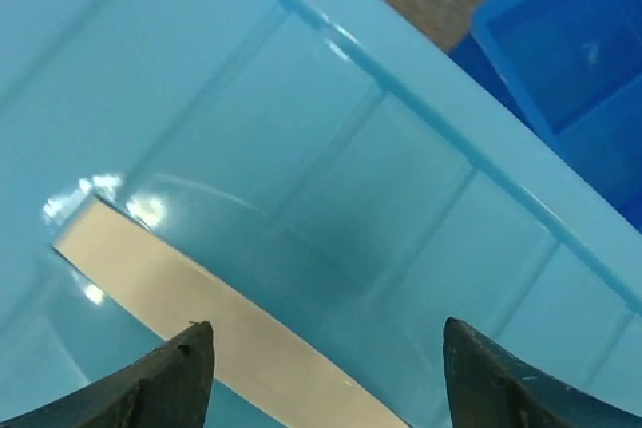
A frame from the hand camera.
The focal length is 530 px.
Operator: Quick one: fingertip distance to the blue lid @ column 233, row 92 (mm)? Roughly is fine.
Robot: 88
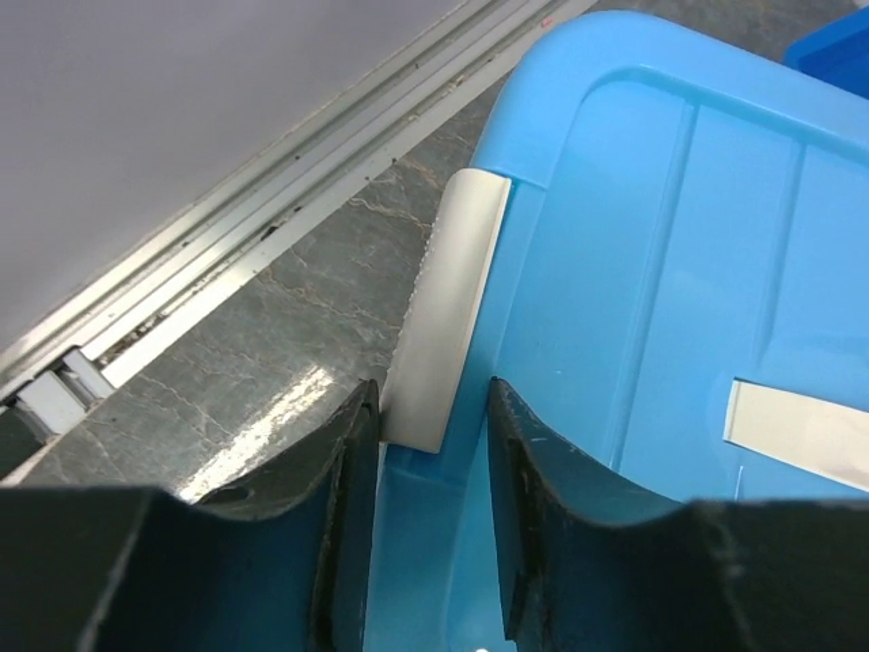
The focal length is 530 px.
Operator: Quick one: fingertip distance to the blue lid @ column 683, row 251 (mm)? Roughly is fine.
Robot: 100
